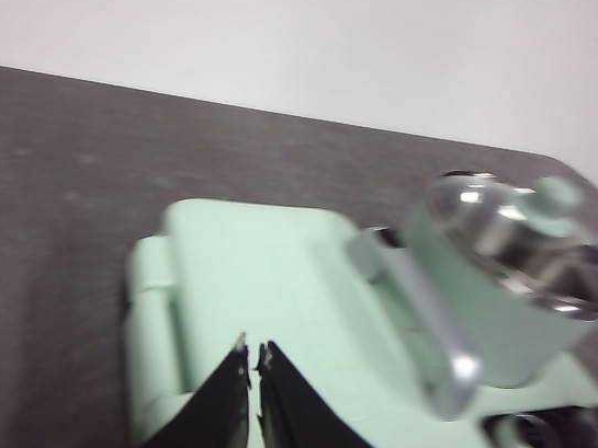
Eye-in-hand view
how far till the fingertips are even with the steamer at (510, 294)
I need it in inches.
Approx. 7.4 inches
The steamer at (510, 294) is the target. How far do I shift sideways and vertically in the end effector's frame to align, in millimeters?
Right 165 millimeters, down 77 millimeters
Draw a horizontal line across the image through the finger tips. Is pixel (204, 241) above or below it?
Above
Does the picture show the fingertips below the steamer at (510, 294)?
Yes
